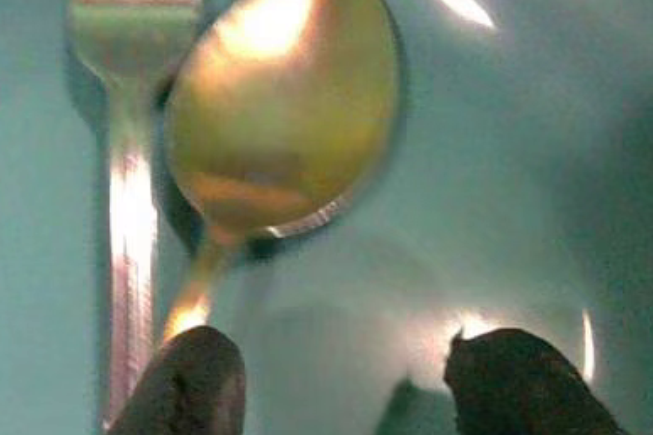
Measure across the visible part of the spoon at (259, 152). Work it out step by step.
True size ≈ 3.7 cm
Endpoints: (167, 150), (379, 155)
Apparent size = √((379 - 167)² + (155 - 150)²) = 212 px
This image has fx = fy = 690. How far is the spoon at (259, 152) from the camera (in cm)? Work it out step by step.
Distance = focal length × true size / apparent size = 690 × 3.7 / 212 = 12.0 cm
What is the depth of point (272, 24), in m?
0.117
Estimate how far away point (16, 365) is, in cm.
11.2
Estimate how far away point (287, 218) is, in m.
0.117
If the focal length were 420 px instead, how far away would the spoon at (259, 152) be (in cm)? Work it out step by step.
Distance = focal length × true size / apparent size = 420 × 3.7 / 212 = 7.3 cm
